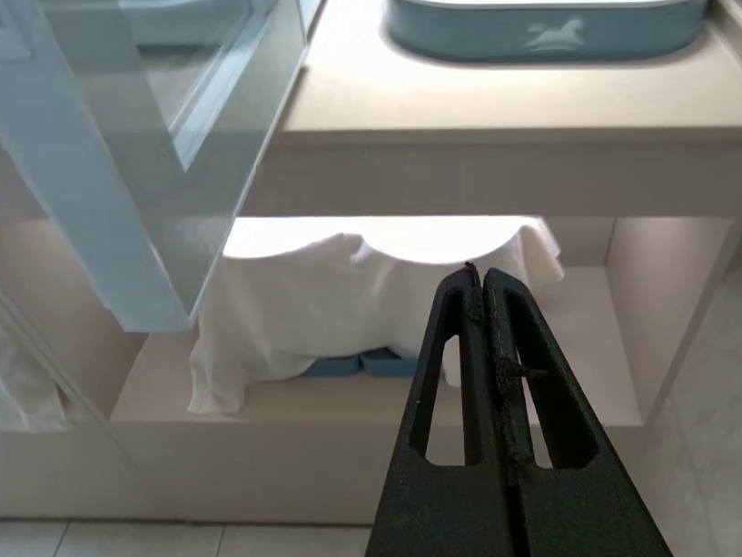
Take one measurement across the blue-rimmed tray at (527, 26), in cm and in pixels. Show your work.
Real size ≈ 32.3 cm
Endpoints: (384, 26), (702, 26)
Apparent size = 702 - 384 = 318 px
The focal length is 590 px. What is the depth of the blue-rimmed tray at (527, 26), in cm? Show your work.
Depth = focal length × real size / apparent size = 590 × 32.3 / 318 = 59.9 cm
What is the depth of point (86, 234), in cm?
27.7
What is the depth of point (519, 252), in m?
0.795
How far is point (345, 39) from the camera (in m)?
0.627
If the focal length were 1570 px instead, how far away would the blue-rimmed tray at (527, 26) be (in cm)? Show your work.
Depth = focal length × real size / apparent size = 1570 × 32.3 / 318 = 159.5 cm
